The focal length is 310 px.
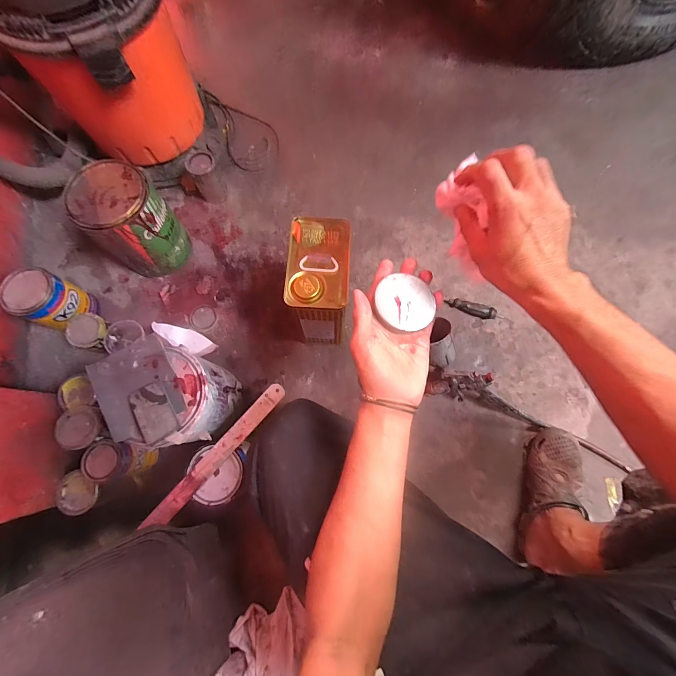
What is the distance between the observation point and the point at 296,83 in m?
0.999

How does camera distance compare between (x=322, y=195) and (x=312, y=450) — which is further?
(x=322, y=195)

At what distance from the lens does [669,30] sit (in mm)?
891

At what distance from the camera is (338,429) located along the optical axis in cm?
46.2

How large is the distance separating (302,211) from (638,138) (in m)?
0.960

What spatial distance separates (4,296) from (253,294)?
0.485 m

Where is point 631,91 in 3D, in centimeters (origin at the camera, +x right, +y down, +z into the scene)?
(90.0, -75.6, 95.5)

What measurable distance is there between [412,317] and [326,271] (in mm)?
206

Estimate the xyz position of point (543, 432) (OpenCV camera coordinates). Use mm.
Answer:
(430, 199, 653)

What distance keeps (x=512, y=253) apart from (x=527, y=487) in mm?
584

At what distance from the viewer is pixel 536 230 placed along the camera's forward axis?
29.4cm

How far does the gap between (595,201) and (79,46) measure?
117.1cm

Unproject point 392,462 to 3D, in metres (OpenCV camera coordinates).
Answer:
(0.058, 0.132, 0.331)

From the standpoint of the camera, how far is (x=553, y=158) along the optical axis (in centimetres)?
85.7

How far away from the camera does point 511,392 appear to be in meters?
0.713

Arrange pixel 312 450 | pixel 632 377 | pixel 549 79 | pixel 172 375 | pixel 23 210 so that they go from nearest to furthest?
pixel 632 377 < pixel 312 450 < pixel 172 375 < pixel 23 210 < pixel 549 79

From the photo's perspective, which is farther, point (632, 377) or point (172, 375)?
point (172, 375)

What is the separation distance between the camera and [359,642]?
10.85 inches

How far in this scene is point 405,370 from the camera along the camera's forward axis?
1.153 feet

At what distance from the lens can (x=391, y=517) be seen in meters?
0.320

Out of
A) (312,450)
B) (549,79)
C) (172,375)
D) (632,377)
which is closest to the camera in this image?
(632,377)

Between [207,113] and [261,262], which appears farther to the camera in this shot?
[207,113]

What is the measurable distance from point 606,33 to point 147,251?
1370 mm
